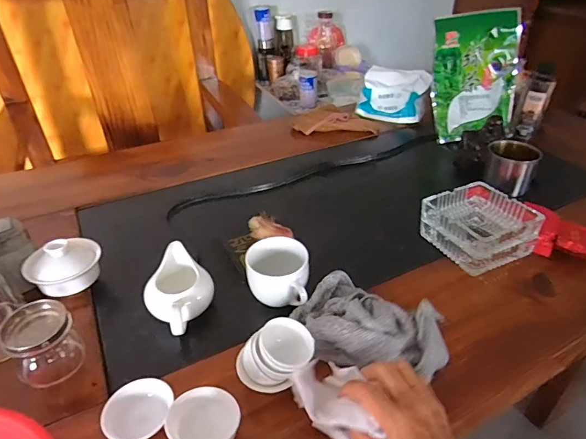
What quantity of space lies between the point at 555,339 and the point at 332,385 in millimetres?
292

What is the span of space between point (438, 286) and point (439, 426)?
0.244 meters

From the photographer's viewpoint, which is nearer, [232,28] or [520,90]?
[520,90]

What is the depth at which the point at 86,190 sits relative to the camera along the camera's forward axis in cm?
76.7

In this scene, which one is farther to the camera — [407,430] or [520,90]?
[520,90]

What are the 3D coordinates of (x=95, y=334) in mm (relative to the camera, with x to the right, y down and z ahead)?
(-233, 137, 507)

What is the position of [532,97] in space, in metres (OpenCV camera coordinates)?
(0.479, -0.243, 0.802)

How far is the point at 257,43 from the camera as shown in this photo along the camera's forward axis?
170.2cm

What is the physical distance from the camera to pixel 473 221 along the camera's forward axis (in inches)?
24.12

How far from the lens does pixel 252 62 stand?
1.712 m

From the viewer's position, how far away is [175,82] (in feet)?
5.375

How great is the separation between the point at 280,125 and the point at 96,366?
0.671m

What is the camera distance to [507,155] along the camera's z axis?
2.393ft

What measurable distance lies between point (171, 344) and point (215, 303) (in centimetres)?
7.3

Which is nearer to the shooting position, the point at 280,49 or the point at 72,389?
the point at 72,389

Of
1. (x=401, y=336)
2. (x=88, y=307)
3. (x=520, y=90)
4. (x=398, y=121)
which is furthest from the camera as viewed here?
(x=398, y=121)

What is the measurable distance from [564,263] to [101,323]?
0.623 metres

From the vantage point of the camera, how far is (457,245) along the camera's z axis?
0.554 metres

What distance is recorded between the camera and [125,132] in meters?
1.466

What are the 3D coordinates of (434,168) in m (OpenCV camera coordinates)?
(0.316, -0.112, 0.909)

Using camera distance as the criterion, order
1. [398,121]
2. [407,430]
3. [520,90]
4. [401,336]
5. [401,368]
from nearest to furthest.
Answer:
[407,430], [401,368], [401,336], [520,90], [398,121]

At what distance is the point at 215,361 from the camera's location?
0.484m

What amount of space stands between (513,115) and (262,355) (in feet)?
2.512
